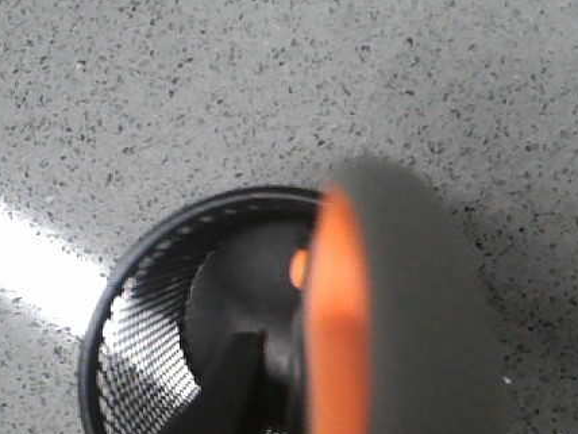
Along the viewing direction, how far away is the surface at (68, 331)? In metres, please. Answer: approximately 0.257 m
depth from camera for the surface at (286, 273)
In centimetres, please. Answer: approximately 23.4 cm
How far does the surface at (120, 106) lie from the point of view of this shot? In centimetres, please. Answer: approximately 26.1 cm
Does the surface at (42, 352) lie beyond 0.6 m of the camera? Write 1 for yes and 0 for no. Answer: 0
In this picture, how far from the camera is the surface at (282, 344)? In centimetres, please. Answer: approximately 23.6 cm
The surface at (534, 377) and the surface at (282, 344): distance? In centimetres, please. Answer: approximately 9.8 cm
